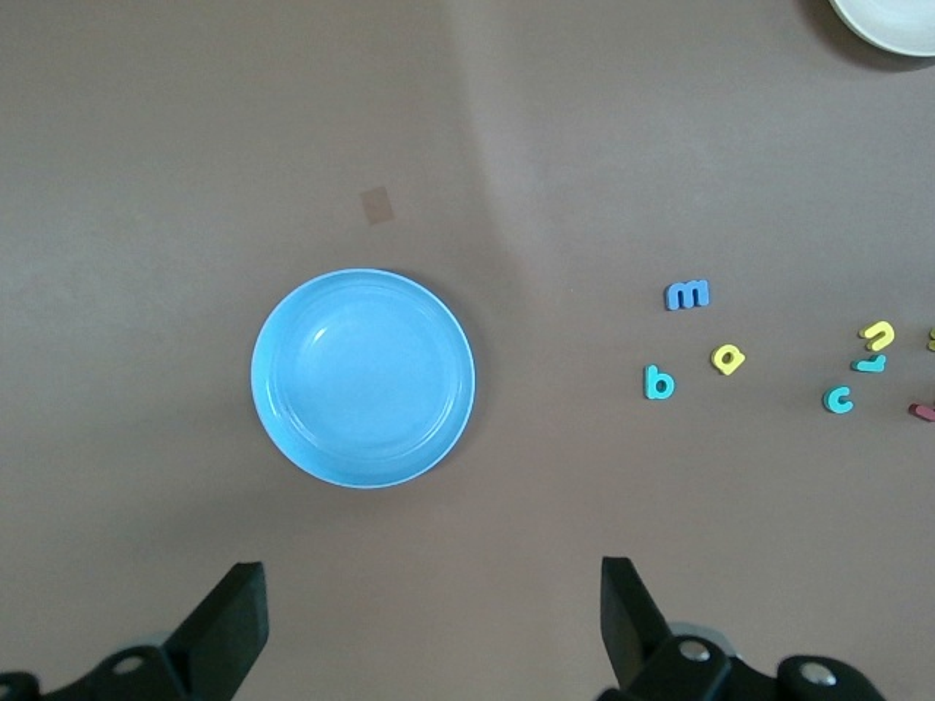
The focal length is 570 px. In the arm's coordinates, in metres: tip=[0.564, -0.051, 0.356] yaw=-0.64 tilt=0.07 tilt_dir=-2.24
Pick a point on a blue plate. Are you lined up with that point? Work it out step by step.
Blue plate: at (361, 371)
Where the gripper would land: (461, 366)
Offset right in the image ≈ -0.092 m
Offset up in the image ≈ -0.005 m
Image right, in the arm's axes = (cos(yaw), sin(yaw)) = (cos(-0.64), sin(-0.64)) = (0.802, -0.597)
Image up, in the arm's axes = (-sin(yaw), cos(yaw)) = (0.597, 0.802)
Move = offset right · image right + offset up · image up = -0.092 · (0.802, -0.597) + (-0.005) · (0.597, 0.802) = (-0.077, 0.051) m
Target = tip + move = (0.564, -0.051) + (-0.077, 0.051) = (0.487, 0.000) m
Length of the move = √((-0.077)² + 0.051²) = 0.092 m
Lined up (within 0.02 m)? 0.092 ≥ 0.02, so no
